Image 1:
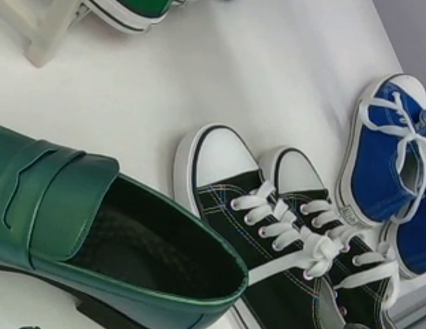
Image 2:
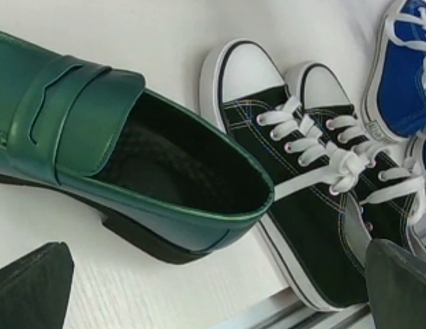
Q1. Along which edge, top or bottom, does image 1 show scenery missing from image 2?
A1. top

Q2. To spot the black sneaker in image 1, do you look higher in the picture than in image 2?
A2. no

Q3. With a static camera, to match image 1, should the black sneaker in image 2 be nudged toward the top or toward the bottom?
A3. toward the bottom

